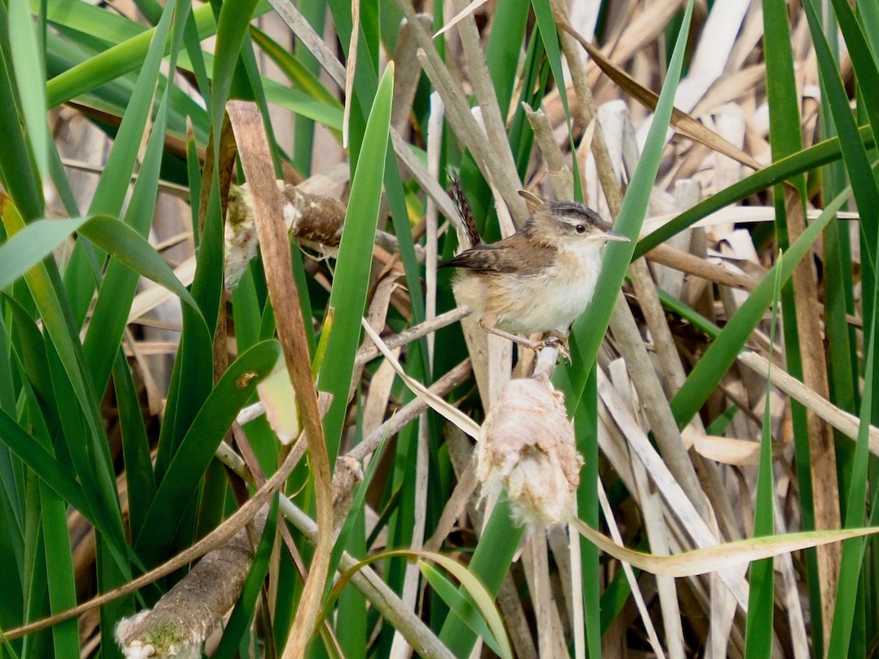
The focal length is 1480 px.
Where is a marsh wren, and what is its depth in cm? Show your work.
Pixel: (532, 270)
Edges: (458, 301), (622, 234)
Apparent size = √((622 - 458)² + (301 - 234)²) = 177 px
True size ≈ 9.8 cm
Depth = focal length × true size / apparent size = 1480 × 9.8 / 177 = 81.9 cm
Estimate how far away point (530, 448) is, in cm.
49.1
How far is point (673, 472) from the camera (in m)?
0.697
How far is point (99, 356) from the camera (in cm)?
56.3
